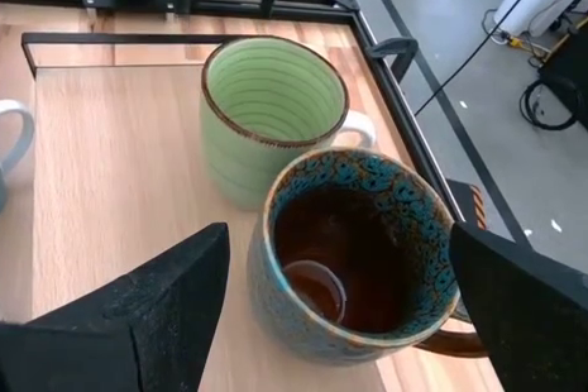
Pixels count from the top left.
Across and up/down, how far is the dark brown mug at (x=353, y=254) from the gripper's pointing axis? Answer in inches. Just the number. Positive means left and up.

-0.7, -3.6

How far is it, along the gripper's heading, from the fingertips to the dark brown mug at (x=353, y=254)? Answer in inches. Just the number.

5.3

